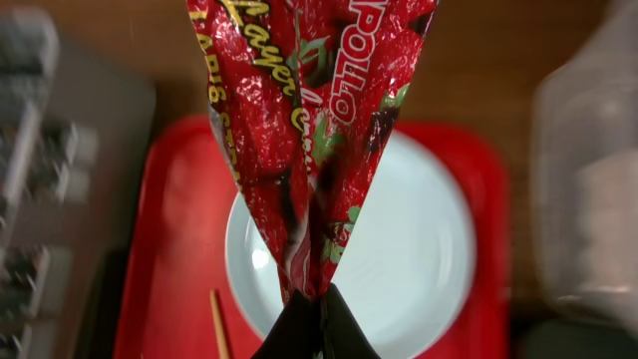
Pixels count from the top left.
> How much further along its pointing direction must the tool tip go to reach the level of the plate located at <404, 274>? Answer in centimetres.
12.2cm
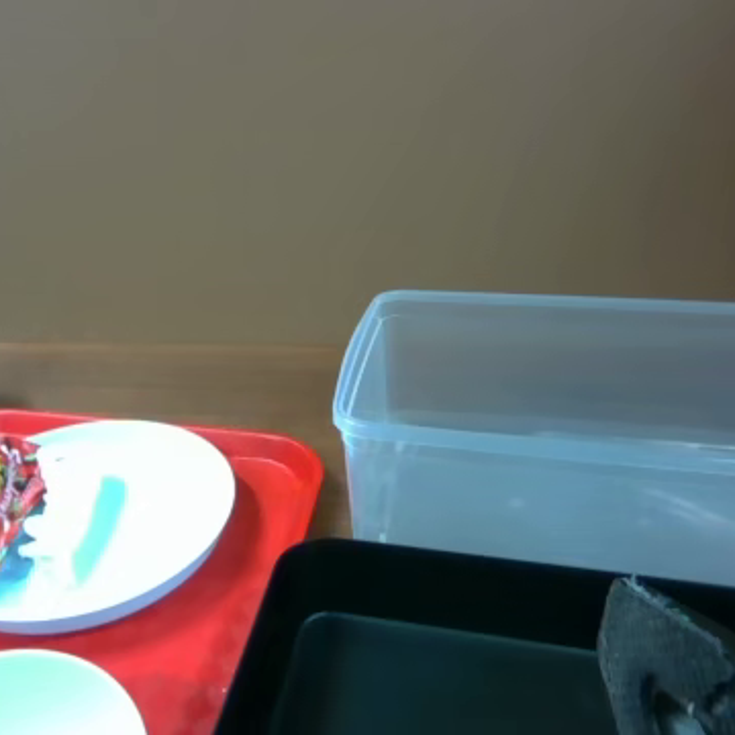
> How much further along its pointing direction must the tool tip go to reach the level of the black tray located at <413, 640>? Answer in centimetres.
16.0cm
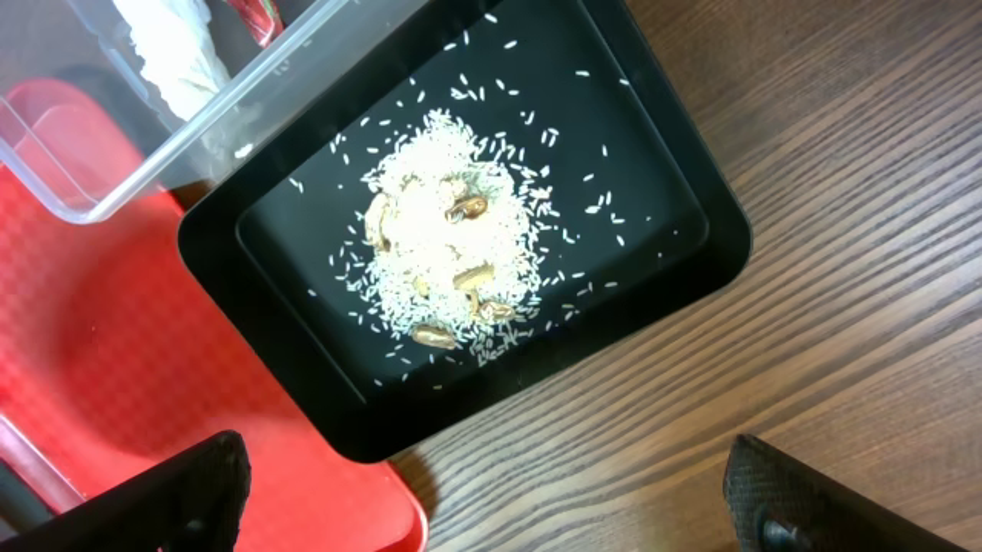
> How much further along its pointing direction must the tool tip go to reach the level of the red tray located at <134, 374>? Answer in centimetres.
23.2cm
